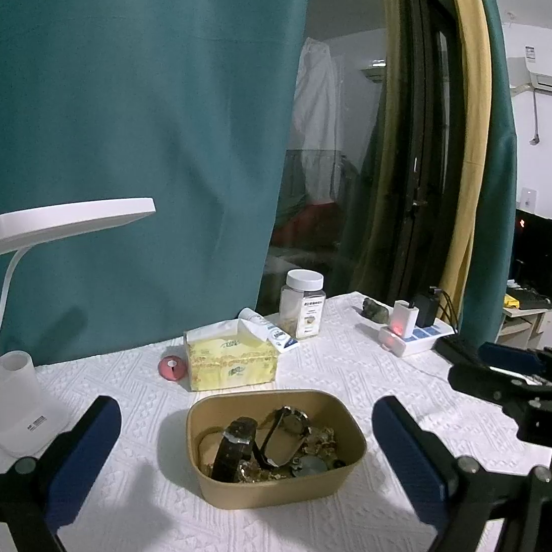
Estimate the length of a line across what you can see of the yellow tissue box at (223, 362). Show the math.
Physical size ≈ 11.8 cm
Opposite edges: (189, 363), (277, 362)
Apparent size = √((277 - 189)² + (363 - 362)²) = 88 px
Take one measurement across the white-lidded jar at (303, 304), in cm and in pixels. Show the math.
Physical size ≈ 7.8 cm
Opposite edges: (280, 301), (323, 307)
Apparent size = √((323 - 280)² + (307 - 301)²) = 43 px
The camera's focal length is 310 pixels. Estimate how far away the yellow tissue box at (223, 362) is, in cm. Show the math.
Distance = focal length · physical size / apparent size = 310 · 11.8 / 88 = 41.6 cm
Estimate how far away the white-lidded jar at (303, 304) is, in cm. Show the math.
Distance = focal length · physical size / apparent size = 310 · 7.8 / 43 = 56.2 cm
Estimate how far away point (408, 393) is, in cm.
41.3
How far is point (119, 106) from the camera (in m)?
0.287
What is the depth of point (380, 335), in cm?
55.6
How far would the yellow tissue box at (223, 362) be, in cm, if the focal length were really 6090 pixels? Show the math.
Distance = focal length · physical size / apparent size = 6090 · 11.8 / 88 = 816.6 cm
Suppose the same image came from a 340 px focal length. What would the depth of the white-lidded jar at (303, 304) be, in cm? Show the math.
Distance = focal length · physical size / apparent size = 340 · 7.8 / 43 = 61.7 cm
